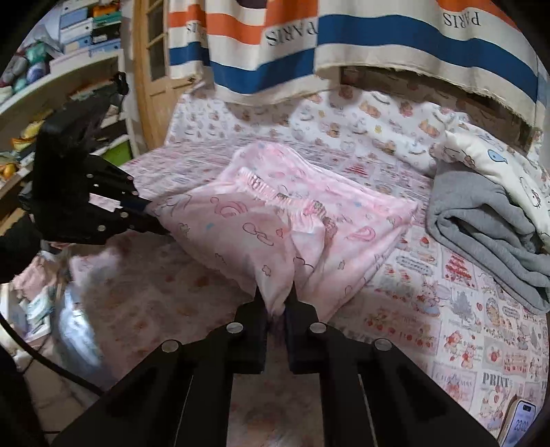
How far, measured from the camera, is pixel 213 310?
0.152 meters

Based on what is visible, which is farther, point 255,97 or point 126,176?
point 255,97

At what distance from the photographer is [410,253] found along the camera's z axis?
18.9 cm

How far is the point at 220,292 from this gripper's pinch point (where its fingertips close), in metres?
0.058

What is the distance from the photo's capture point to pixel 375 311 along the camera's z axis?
0.143m

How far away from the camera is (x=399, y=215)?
211mm

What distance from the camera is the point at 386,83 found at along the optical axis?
14.22 inches

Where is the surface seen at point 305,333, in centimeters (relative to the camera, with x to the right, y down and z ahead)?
(1.2, 4.1, 7.8)

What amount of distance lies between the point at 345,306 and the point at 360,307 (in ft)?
0.040

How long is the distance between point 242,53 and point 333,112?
0.251 meters

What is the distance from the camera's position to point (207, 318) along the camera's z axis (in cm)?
14.8

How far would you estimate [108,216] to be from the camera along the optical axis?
14.3cm

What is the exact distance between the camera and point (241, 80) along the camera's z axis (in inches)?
14.99

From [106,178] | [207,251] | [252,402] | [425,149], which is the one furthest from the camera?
[425,149]

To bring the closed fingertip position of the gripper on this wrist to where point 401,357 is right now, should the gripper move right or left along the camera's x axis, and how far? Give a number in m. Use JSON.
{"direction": "right", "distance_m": 0.044}

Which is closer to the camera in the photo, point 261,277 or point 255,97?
point 261,277

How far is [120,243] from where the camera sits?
21.0cm

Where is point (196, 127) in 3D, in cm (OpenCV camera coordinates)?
(-28.3, -37.8, 65.9)

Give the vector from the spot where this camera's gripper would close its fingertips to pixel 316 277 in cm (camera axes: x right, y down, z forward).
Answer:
(3.0, -0.2, 2.5)

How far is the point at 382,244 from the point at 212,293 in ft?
0.525

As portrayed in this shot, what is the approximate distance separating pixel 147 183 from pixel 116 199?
0.163m

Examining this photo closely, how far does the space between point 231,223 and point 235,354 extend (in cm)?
10.8

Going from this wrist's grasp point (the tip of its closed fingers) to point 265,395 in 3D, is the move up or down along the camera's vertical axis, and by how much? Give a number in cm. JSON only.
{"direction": "down", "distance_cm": 6.9}

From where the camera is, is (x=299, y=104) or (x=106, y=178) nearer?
(x=106, y=178)

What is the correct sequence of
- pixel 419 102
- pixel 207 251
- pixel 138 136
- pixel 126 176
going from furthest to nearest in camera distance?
pixel 138 136 > pixel 419 102 > pixel 126 176 > pixel 207 251

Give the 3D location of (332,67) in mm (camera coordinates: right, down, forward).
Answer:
(108, -309, 298)

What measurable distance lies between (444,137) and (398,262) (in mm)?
318
